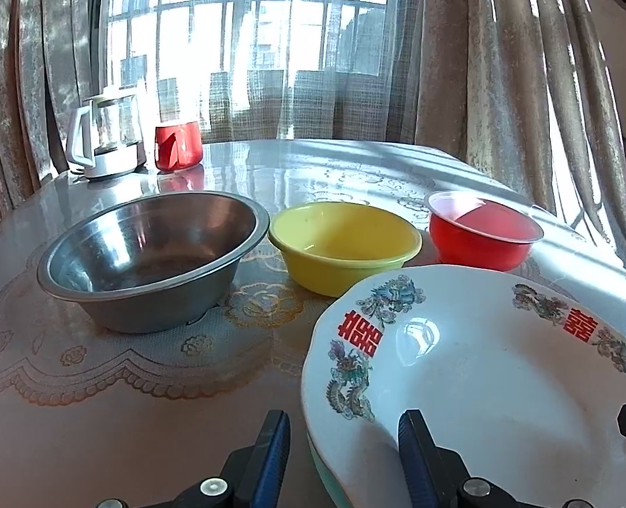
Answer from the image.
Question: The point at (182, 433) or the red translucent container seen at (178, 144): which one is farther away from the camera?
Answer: The red translucent container seen at (178, 144).

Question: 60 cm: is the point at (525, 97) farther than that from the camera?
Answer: Yes.

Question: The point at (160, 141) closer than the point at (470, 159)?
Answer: Yes.

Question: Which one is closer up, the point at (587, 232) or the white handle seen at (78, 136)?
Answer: The white handle seen at (78, 136).

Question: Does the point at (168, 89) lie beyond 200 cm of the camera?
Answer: No.

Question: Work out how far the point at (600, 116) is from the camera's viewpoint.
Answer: Approx. 90.4 cm.

